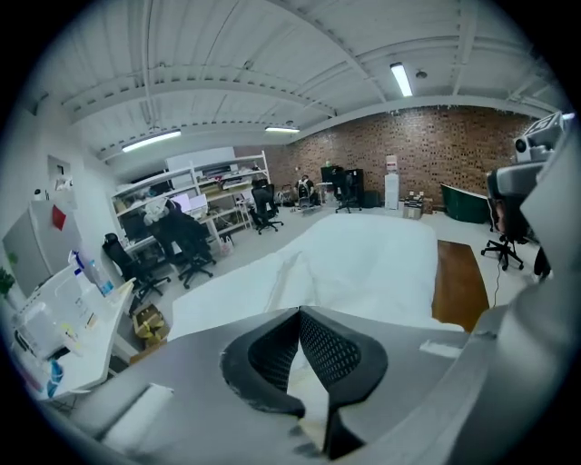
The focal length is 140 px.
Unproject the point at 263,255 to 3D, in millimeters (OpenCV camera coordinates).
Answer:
(-470, 323, 2076)

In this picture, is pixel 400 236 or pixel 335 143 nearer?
pixel 400 236

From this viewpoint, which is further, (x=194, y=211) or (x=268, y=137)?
(x=268, y=137)

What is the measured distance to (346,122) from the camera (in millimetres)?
3046

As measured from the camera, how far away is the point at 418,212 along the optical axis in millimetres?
2108

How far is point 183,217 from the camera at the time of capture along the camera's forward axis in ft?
4.718

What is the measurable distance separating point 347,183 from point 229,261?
288.5 centimetres

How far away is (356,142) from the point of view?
314.0 centimetres

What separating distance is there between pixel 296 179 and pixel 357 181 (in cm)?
265.4

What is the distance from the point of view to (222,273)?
69.92 inches

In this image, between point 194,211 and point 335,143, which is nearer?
point 194,211

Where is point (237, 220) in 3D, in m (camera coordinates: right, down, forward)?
(-1.490, -0.386, 3.432)

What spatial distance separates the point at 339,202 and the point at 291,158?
2774 millimetres

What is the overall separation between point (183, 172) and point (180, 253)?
2243mm

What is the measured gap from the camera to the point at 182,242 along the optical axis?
1456 millimetres

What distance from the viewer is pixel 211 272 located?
1748 mm

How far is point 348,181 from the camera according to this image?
293.2cm
